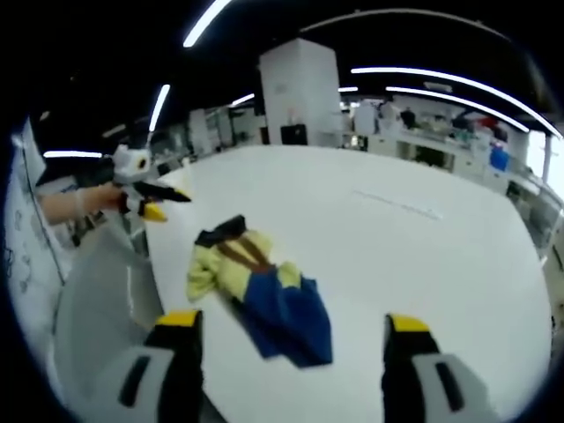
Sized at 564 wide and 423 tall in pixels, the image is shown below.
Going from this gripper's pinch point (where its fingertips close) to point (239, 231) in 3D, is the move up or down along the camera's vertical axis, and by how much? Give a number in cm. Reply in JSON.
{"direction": "up", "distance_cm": 4.6}

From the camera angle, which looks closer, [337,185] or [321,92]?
[337,185]

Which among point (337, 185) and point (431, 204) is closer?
point (431, 204)

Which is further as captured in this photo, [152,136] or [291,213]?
[152,136]

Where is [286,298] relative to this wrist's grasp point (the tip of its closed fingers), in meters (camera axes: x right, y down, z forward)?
(-0.016, 0.034, 0.091)

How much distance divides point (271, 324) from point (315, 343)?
2.15 inches

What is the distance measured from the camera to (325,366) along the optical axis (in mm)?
168

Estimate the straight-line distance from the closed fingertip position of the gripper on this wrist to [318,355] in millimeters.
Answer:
101

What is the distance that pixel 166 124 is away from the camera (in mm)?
3868

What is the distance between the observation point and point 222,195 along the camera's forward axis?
25.65 inches

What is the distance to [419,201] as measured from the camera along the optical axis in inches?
18.25

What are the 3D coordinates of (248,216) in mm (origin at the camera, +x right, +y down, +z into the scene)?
(-111, -28, 487)

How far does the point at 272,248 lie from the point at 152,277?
0.29m

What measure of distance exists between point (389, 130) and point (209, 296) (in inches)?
102.97

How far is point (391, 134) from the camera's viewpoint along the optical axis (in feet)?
6.42

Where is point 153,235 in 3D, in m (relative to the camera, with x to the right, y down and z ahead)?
(-0.429, 0.027, 0.466)

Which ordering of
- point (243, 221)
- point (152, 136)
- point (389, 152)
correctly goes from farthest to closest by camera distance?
point (152, 136) > point (389, 152) > point (243, 221)

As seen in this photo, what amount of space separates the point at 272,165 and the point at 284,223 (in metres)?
0.59

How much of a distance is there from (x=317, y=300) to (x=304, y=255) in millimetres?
117

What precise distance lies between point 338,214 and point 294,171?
41.7 centimetres

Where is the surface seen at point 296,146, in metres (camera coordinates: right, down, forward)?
(0.051, -0.657, 1.414)

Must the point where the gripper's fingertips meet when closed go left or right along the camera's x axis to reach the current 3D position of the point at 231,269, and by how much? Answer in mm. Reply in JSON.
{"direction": "left", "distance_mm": 94}

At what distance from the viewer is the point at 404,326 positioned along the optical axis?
0.254ft

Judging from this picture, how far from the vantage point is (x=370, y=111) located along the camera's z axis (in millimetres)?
1947

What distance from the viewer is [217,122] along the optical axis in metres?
4.76

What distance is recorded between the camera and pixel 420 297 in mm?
218

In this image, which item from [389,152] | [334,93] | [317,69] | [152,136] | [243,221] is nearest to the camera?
[243,221]
